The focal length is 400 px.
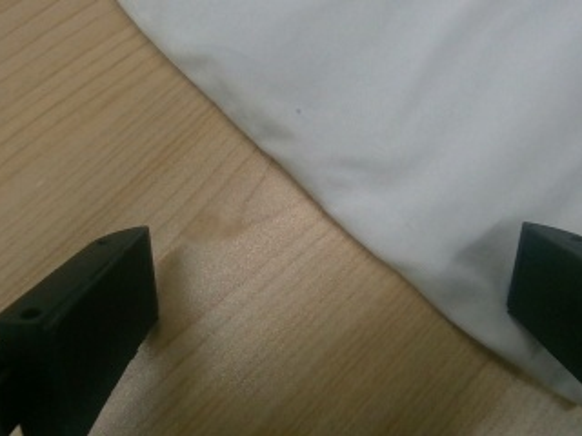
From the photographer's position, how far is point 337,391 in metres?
0.098

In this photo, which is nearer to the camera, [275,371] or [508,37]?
[275,371]

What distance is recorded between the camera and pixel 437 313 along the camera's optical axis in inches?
4.06

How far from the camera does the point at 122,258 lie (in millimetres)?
73

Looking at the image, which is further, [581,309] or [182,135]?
[182,135]

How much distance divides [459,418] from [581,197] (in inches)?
2.81

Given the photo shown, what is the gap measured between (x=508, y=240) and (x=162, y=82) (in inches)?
4.46

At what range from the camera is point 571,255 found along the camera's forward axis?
0.239 ft

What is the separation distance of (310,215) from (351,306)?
27 mm

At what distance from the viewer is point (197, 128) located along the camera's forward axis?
0.119 m

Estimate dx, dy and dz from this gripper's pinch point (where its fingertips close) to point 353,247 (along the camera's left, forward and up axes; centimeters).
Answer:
(-0.7, -0.5, -0.1)

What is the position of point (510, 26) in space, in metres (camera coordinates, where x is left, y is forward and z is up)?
(-0.070, 0.126, 0.062)

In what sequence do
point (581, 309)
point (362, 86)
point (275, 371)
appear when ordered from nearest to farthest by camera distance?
point (581, 309) < point (275, 371) < point (362, 86)

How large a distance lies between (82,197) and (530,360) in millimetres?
128

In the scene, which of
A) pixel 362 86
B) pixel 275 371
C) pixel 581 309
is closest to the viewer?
pixel 581 309

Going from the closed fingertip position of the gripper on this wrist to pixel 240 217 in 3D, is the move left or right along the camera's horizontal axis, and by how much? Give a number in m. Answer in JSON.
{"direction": "left", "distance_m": 0.024}

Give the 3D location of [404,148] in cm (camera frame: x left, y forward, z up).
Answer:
(-3.3, 11.5, 2.0)

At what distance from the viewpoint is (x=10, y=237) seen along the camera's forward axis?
109 mm

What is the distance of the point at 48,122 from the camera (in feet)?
0.393

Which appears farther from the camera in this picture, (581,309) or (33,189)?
(33,189)

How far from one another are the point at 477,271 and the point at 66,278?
0.097 metres

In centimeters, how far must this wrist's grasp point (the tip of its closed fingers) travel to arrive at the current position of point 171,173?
4.9

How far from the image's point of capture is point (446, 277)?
105 mm

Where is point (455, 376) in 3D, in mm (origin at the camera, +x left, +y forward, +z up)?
(-41, 99, -40)

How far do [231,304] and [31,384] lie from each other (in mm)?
52

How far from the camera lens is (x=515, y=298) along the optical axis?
0.098 m

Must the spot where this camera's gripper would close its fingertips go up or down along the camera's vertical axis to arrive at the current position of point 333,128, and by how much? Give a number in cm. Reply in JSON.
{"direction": "up", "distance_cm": 3.4}
